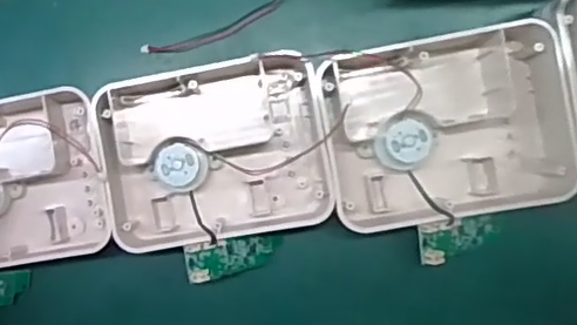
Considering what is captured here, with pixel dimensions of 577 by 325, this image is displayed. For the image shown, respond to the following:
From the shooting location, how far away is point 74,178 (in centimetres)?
40.5

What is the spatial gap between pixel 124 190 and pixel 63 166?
0.137 ft

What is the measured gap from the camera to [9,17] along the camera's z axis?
42.6 centimetres

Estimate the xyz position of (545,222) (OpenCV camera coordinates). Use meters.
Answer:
(0.138, 0.033, 0.399)

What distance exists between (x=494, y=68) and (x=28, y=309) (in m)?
0.32

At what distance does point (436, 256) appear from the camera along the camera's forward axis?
1.238 feet

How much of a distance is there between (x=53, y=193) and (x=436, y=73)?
0.24 meters

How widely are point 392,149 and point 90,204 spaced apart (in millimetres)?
183

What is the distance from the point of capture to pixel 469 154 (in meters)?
0.42

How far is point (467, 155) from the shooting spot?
0.42 m

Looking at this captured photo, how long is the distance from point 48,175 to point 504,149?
273 mm

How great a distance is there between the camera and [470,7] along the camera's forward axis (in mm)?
414

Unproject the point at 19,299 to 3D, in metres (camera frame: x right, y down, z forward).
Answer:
(-0.174, 0.089, 0.404)

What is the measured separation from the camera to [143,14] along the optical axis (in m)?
0.41

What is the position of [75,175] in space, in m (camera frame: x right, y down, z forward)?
(-0.135, 0.008, 0.404)

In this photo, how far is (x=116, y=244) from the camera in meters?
0.37

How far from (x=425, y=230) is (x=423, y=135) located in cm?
5.2

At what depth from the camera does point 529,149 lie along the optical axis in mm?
414
